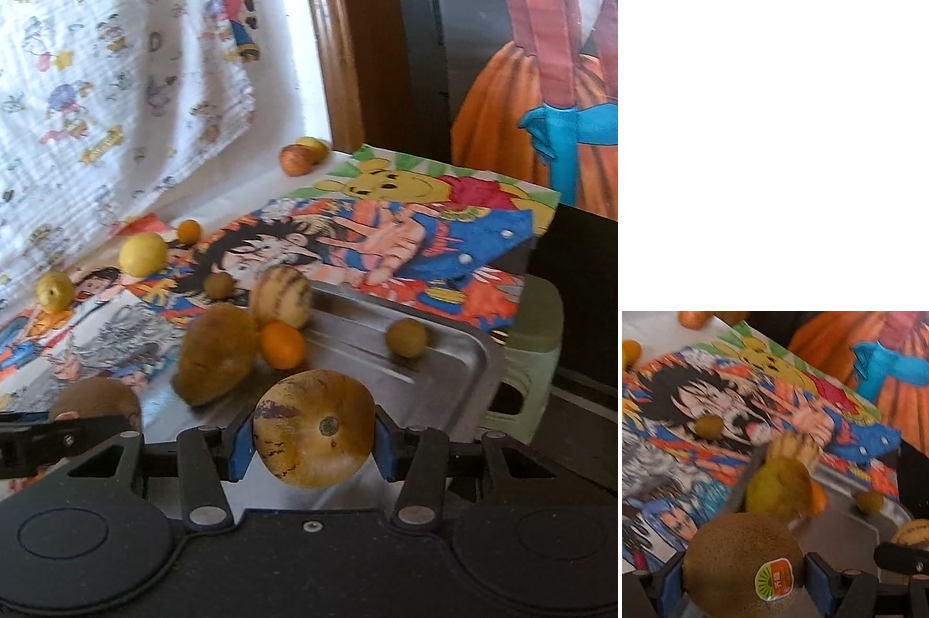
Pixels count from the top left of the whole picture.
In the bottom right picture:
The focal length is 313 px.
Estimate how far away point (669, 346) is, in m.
0.449
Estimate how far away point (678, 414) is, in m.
0.313
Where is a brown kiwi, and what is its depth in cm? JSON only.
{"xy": [739, 565], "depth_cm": 12.1}
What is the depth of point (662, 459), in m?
0.252
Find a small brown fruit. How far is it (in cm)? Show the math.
Pixel: (708, 425)
Edges: (698, 417), (720, 437)
Size in pixels = √((720 - 698)² + (437 - 417)²) = 30 px
Physical size ≈ 2.8 cm
Depth = focal length · physical size / size in pixels = 313 · 2.8 / 30 = 29.2 cm
